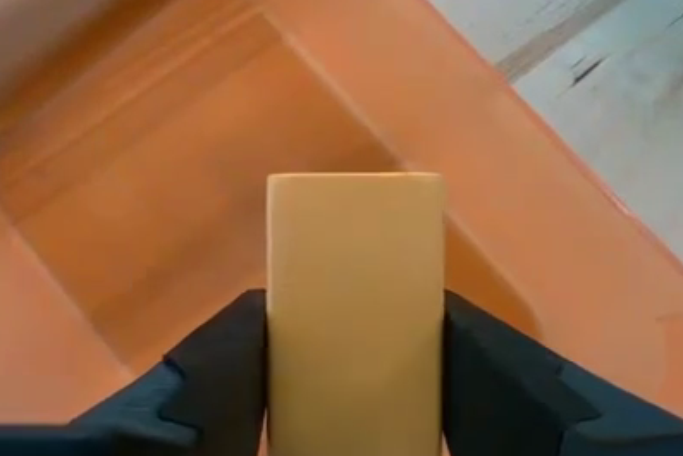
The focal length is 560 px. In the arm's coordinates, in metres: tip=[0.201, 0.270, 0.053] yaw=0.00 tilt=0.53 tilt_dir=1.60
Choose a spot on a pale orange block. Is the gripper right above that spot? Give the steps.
Pale orange block: pixel (356, 303)
Spot straight below the gripper: (352, 319)
Gap right in the image ≈ 0.000 m
Gap up in the image ≈ 0.002 m
Image right, in the arm's axes = (cos(yaw), sin(yaw)) = (cos(0.00), sin(0.00)) = (1.000, 0.000)
Image up, in the arm's axes = (-sin(yaw), cos(yaw)) = (0.000, 1.000)
Move = gap right × image right + gap up × image up = 0.000 × (1.000, 0.000) + 0.002 × (0.000, 1.000) = (0.000, 0.002) m
New position = tip + move = (0.201, 0.270) + (0.000, 0.002) = (0.201, 0.272) m
Distance to move = √(0.000² + 0.002²) = 0.002 m
Lined up (within 0.02 m)? 0.002 < 0.02, so yes
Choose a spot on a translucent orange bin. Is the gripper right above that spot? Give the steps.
Translucent orange bin: pixel (92, 131)
Spot straight below the gripper: (352, 319)
Gap right in the image ≈ -0.080 m
Gap up in the image ≈ 0.061 m
Image right, in the arm's axes = (cos(yaw), sin(yaw)) = (cos(0.00), sin(0.00)) = (1.000, 0.000)
Image up, in the arm's axes = (-sin(yaw), cos(yaw)) = (0.000, 1.000)
Move = gap right × image right + gap up × image up = -0.080 × (1.000, 0.000) + 0.061 × (0.000, 1.000) = (-0.080, 0.061) m
New position = tip + move = (0.201, 0.270) + (-0.080, 0.061) = (0.121, 0.331) m
Distance to move = √((-0.080)² + 0.061²) = 0.101 m
Lined up (within 0.02 m)? 0.101 ≥ 0.02, so no
